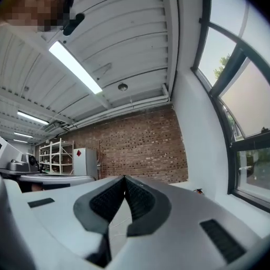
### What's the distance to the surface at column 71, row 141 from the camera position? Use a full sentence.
The surface at column 71, row 141 is at a depth of 2886 mm.

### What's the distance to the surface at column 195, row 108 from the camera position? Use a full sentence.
The surface at column 195, row 108 is at a depth of 1130 mm.

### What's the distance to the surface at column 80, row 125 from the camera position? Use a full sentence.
The surface at column 80, row 125 is at a depth of 2598 mm.

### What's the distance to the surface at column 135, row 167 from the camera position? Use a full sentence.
The surface at column 135, row 167 is at a depth of 2053 mm.

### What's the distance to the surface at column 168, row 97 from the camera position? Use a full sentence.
The surface at column 168, row 97 is at a depth of 1912 mm.

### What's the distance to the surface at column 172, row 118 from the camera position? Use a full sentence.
The surface at column 172, row 118 is at a depth of 2124 mm.

